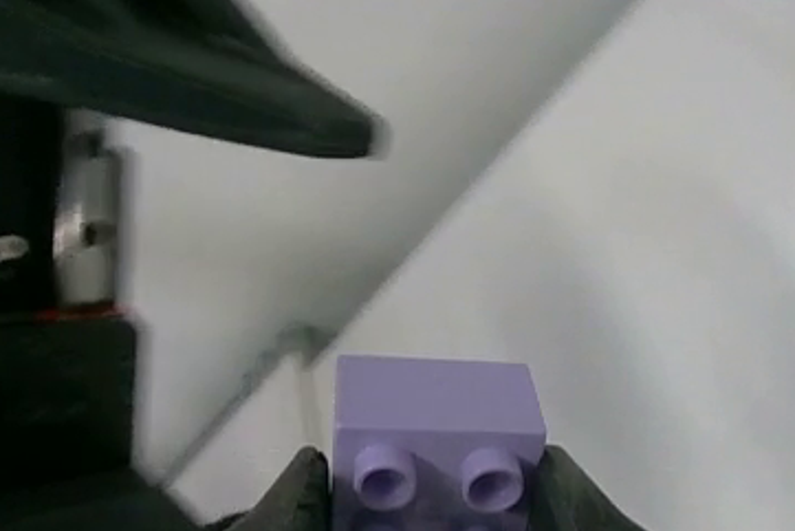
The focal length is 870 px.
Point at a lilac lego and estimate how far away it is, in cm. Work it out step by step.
Location: (434, 461)
Endpoints: (333, 468), (529, 478)
Apparent size = sqrt((529 - 333)^2 + (478 - 468)^2) = 196 px
Physical size ≈ 3.0 cm
Distance = focal length * physical size / apparent size = 870 * 3.0 / 196 = 13.3 cm
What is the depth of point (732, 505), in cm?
40.9
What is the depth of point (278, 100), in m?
0.127
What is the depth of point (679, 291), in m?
0.488
